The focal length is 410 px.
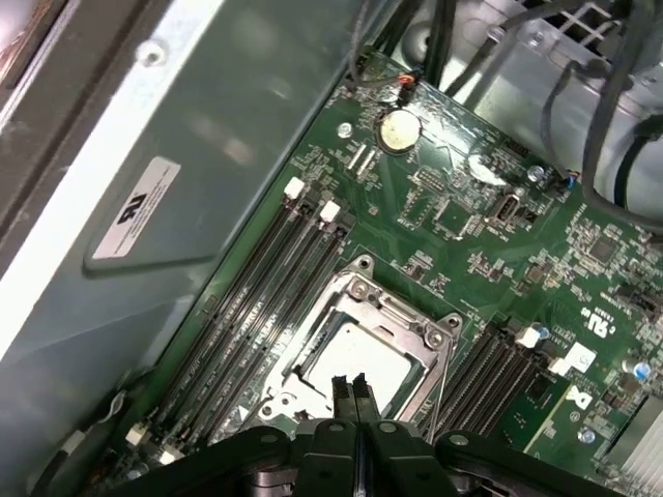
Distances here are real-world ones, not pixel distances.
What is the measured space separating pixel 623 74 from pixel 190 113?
14.6cm

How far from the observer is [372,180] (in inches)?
8.41

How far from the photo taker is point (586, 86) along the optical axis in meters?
0.223

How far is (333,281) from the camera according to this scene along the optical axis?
21.2cm

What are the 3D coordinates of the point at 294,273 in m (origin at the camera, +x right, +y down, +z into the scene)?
(-0.018, 0.009, 0.214)

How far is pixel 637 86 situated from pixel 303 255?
20.1cm

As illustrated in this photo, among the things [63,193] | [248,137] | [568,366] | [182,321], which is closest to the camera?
[63,193]

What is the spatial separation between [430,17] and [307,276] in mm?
158

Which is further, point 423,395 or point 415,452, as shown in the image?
point 423,395

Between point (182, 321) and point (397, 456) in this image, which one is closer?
point (397, 456)

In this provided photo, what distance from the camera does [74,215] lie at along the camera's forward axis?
2.63 inches

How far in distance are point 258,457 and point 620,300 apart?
20.7cm

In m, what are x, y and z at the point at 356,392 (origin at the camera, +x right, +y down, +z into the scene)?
(0.010, 0.049, 0.146)

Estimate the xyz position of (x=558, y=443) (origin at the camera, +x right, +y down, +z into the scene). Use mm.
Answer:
(123, 100, 217)

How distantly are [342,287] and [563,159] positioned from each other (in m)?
0.140

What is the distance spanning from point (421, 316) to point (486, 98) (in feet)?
0.410

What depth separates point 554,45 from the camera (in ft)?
0.723

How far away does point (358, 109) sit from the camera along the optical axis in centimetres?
21.2

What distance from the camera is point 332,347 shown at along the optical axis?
0.209m

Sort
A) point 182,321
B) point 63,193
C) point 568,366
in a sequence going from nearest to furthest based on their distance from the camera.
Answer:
1. point 63,193
2. point 568,366
3. point 182,321

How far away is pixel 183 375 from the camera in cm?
21.8

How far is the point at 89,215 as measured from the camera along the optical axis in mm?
68

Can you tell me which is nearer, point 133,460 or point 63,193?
point 63,193
